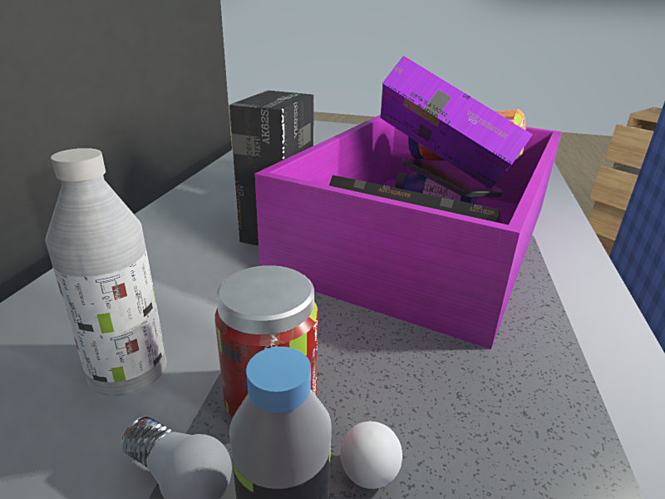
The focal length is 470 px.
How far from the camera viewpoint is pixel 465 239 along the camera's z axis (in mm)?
398

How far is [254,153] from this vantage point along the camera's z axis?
1.757 feet

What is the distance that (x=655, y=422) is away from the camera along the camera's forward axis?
1.191 feet

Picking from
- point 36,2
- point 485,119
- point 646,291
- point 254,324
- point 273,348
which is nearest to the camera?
point 273,348

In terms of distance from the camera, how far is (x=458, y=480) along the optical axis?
31.3 cm

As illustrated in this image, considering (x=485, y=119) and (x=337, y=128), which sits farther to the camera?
(x=337, y=128)

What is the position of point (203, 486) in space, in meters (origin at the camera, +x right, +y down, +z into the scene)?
(-0.075, 0.137, 0.269)

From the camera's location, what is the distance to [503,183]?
72.9 cm

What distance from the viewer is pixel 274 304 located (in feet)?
1.001

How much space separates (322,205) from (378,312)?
0.405ft

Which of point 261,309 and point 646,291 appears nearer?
point 261,309

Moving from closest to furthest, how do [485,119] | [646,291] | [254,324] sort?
[254,324] → [485,119] → [646,291]

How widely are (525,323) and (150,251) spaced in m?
0.438

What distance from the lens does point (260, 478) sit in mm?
220

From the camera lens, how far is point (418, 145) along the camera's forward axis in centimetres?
66.7

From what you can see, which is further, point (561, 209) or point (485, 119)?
point (561, 209)

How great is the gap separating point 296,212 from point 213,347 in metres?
0.153

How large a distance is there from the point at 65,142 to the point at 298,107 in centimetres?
41.2

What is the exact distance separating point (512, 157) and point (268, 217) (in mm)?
278

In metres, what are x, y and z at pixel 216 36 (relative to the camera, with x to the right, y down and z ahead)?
(-0.281, -0.516, 1.132)

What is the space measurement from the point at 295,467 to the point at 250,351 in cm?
9.9

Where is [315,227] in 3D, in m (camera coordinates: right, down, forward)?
(-0.017, -0.022, 0.470)

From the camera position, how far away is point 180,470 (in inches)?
10.62
